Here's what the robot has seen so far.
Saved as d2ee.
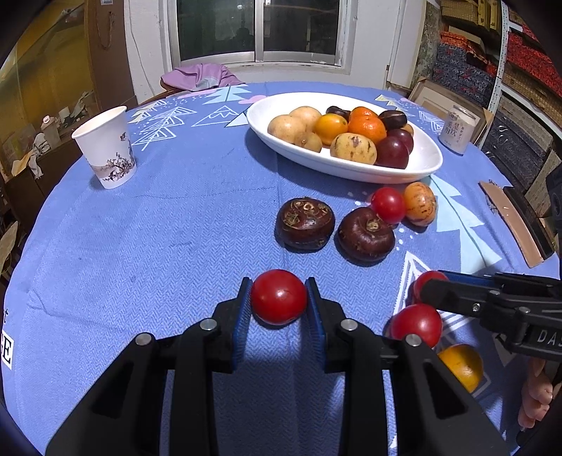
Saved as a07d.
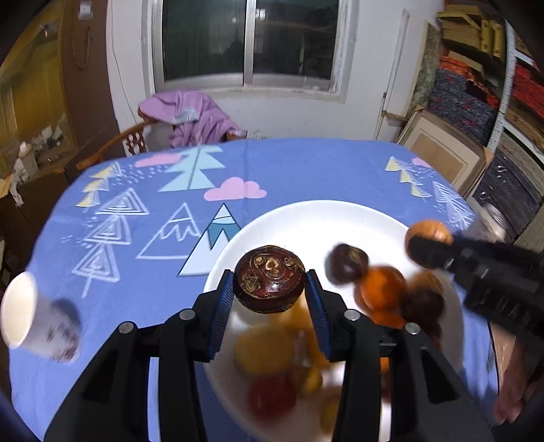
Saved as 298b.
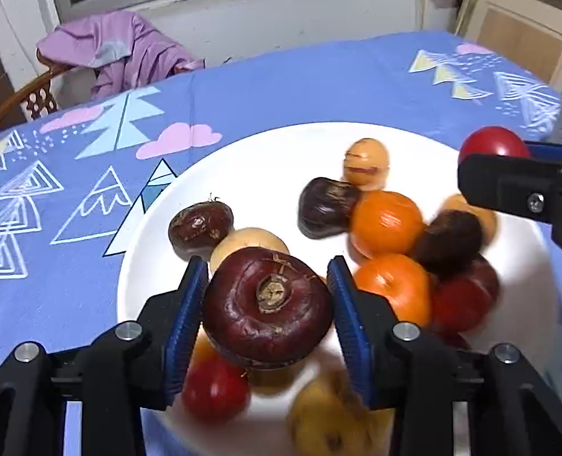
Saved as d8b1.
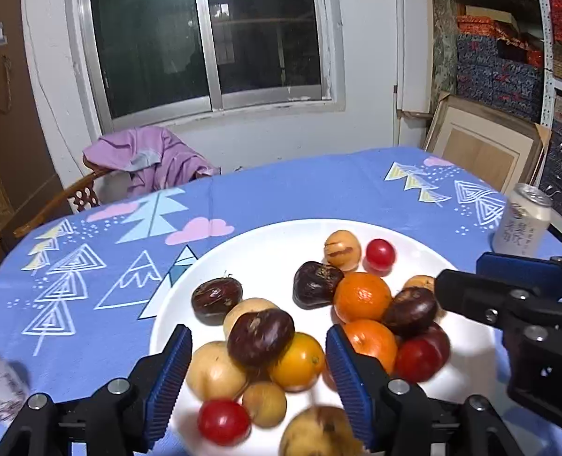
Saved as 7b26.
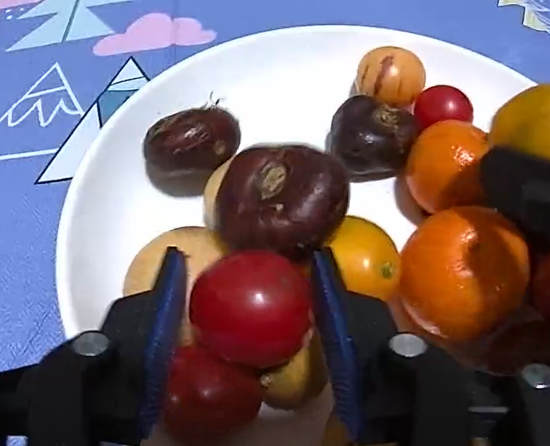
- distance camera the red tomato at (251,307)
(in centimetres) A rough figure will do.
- 11cm
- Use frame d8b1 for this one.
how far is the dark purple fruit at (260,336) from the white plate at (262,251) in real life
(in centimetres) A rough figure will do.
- 13cm
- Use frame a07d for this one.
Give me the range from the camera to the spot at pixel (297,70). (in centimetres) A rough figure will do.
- 101cm
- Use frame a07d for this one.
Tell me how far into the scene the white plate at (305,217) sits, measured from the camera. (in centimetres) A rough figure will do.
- 23cm
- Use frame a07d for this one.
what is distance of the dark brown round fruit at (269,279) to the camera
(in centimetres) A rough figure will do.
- 11cm
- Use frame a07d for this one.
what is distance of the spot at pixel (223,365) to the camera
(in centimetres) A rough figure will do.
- 12cm
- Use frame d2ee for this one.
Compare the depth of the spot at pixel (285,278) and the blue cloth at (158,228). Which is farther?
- the blue cloth at (158,228)
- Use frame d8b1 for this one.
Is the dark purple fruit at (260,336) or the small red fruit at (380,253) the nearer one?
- the dark purple fruit
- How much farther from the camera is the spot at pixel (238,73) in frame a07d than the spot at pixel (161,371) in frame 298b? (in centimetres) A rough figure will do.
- 92cm
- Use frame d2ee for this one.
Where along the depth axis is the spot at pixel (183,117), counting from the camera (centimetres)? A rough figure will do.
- 33cm
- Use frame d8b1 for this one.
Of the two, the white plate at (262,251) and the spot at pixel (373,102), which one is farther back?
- the spot at pixel (373,102)
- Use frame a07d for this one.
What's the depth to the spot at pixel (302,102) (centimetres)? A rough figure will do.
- 106cm
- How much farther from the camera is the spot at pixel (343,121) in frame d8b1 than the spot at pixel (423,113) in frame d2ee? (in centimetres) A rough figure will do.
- 89cm
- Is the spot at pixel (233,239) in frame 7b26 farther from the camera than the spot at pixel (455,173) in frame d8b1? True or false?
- false
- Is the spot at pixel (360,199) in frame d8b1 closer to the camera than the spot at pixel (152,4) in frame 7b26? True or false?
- false
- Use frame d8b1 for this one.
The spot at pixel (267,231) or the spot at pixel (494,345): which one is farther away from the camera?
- the spot at pixel (267,231)
